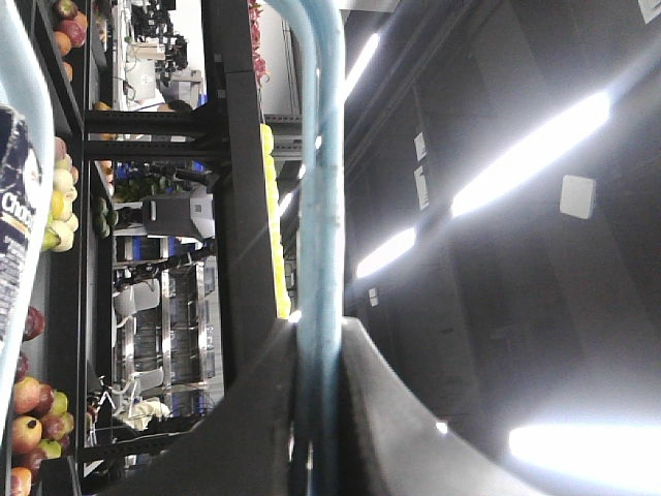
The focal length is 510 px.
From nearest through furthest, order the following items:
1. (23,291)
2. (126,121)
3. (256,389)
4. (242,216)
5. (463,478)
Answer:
(463,478) < (256,389) < (23,291) < (242,216) < (126,121)

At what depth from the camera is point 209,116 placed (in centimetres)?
202.0

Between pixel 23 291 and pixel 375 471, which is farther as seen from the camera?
pixel 23 291

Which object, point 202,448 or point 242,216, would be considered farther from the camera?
point 242,216

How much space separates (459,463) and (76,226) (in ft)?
5.703

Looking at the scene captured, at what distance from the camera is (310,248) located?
0.385 feet

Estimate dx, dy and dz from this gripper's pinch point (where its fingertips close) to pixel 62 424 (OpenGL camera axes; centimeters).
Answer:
(-67.3, -49.2, -123.5)

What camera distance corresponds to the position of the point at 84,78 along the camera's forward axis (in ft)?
6.256

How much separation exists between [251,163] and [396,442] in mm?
1572

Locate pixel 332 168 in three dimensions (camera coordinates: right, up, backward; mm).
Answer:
(3, 14, -127)

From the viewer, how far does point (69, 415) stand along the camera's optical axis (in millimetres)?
1461

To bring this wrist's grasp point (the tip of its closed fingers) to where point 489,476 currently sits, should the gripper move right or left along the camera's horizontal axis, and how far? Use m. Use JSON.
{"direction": "right", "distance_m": 0.021}

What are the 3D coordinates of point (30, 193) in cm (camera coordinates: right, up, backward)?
(-13.6, 1.5, -24.3)

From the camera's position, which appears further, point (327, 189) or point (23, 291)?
point (23, 291)

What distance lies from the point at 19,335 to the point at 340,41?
19.7 centimetres

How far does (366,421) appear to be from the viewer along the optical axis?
0.270 ft

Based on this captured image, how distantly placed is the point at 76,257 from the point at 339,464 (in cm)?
172.6

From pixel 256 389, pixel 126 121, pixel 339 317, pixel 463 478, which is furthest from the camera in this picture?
pixel 126 121

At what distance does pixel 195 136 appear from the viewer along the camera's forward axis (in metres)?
2.061

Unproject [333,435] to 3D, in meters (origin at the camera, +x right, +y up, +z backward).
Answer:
(0.003, -0.044, -0.108)

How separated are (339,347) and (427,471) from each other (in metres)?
0.047

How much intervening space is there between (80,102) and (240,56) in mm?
629

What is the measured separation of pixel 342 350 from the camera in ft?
0.349

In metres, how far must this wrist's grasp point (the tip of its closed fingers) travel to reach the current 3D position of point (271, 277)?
1.417

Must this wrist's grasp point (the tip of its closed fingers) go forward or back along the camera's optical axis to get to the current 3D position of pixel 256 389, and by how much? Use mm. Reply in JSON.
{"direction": "back", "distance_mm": 36}

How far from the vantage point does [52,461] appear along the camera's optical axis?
1.350 ft

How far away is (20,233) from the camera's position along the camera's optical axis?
23.3 cm
